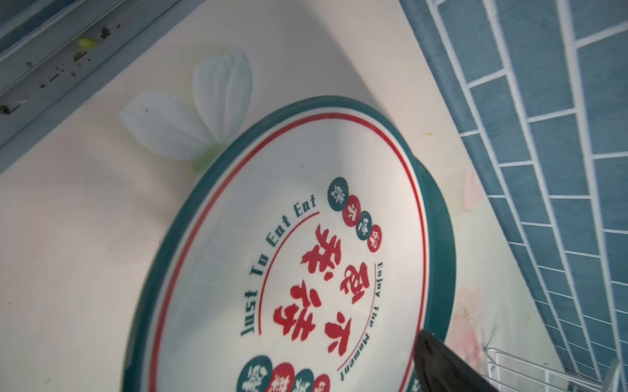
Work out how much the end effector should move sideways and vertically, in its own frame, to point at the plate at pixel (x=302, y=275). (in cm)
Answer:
0.1 cm to the left; 2.1 cm down.
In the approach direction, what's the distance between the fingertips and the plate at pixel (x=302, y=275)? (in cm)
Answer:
Roughly 6.3 cm.
